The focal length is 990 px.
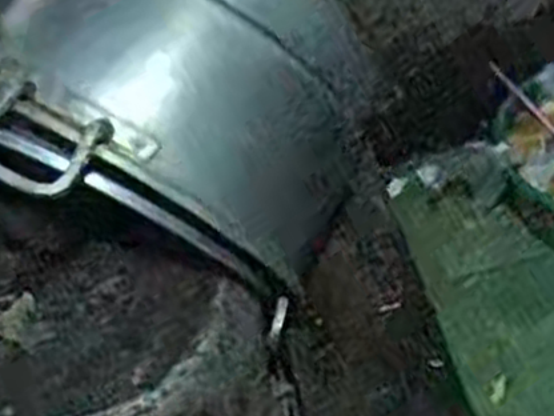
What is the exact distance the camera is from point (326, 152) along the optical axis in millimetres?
735

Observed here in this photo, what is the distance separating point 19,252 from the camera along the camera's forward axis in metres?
0.74

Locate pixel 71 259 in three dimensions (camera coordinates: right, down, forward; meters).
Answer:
(-0.151, 0.037, 0.739)

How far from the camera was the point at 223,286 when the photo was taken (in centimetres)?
70.7

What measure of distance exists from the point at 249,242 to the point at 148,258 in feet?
0.26

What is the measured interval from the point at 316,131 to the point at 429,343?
20.1cm

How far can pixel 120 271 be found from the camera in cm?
72.9

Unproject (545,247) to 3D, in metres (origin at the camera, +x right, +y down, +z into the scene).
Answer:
(0.294, 0.042, 1.079)

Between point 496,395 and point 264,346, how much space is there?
1.241ft

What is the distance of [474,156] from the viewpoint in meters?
1.11

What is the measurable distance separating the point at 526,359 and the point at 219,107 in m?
0.54

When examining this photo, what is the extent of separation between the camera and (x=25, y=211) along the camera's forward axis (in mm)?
760

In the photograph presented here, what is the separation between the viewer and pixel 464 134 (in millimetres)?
1153

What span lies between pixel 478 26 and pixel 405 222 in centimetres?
24.0

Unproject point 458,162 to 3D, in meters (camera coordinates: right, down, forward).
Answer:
(0.207, -0.052, 1.116)

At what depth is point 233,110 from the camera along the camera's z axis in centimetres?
65.2

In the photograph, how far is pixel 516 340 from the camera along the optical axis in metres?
1.05
